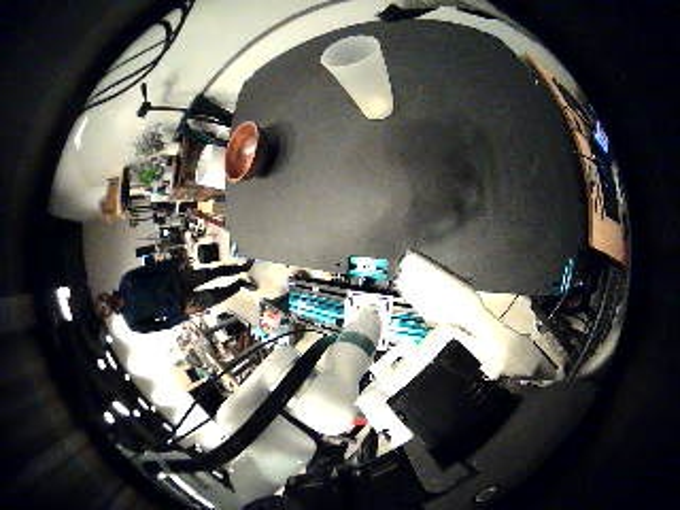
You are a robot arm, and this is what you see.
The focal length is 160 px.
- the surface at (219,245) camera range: 87.9in.
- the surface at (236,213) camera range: 21.7in.
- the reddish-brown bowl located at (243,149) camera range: 17.2in.
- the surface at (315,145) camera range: 14.5in.
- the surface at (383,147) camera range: 11.8in.
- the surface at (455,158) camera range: 9.5in.
